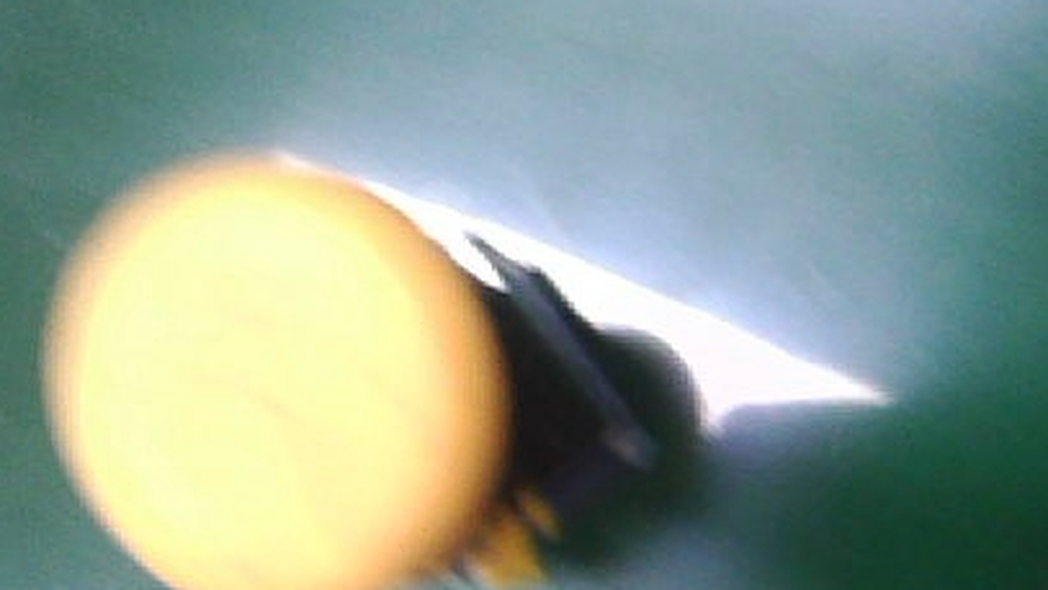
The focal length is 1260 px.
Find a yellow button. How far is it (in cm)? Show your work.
Location: (279, 395)
Edges: (121, 543), (426, 237)
Span in pixels = √((426 - 121)² + (543 - 237)²) = 432 px
True span ≈ 3.8 cm
Distance from the camera = focal length · true span / span in pixels = 1260 · 3.8 / 432 = 11.1 cm
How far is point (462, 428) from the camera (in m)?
0.107
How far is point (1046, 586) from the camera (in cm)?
17.1
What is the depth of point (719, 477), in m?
0.177
